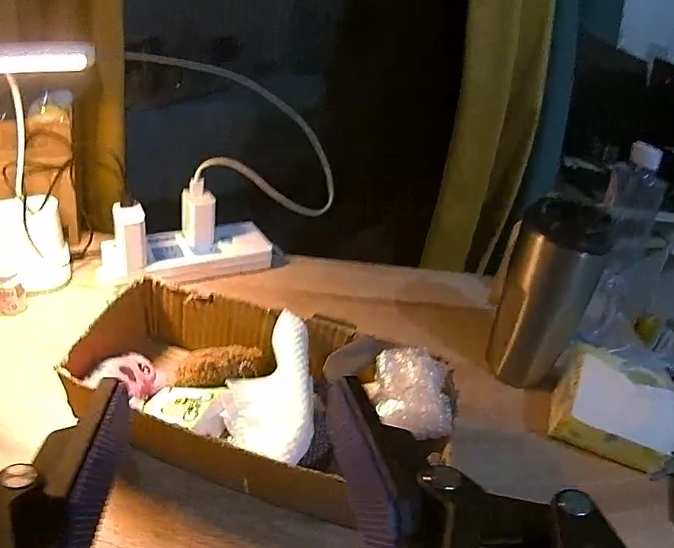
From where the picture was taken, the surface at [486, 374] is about 43.9 centimeters away.
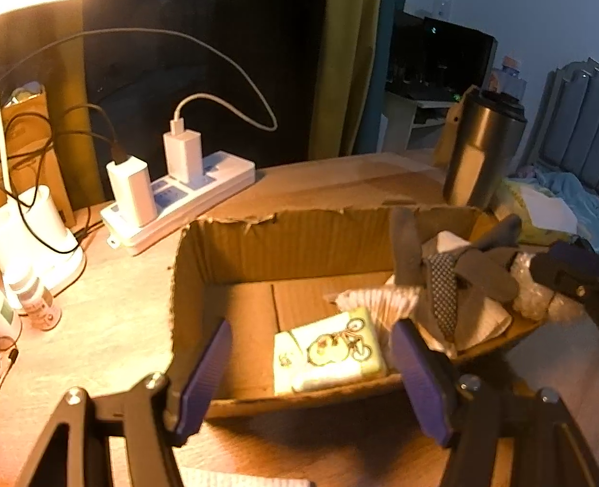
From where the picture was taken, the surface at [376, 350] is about 14.9 centimeters away.
